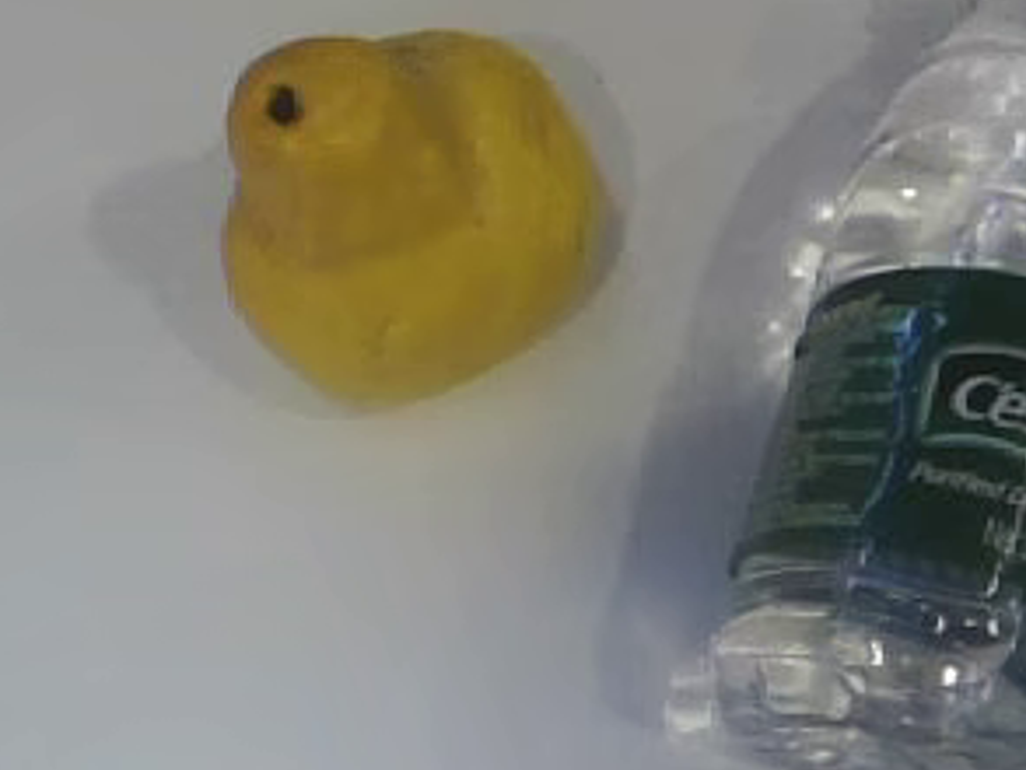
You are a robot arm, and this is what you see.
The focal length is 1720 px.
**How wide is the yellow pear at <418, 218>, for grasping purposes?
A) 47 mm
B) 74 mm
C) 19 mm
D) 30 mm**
B)

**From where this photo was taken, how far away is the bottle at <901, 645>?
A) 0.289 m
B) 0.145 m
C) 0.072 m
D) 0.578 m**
A)

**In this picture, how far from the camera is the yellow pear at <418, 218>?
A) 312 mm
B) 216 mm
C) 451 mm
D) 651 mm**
A)

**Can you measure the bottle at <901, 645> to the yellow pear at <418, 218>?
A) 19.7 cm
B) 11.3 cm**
B)

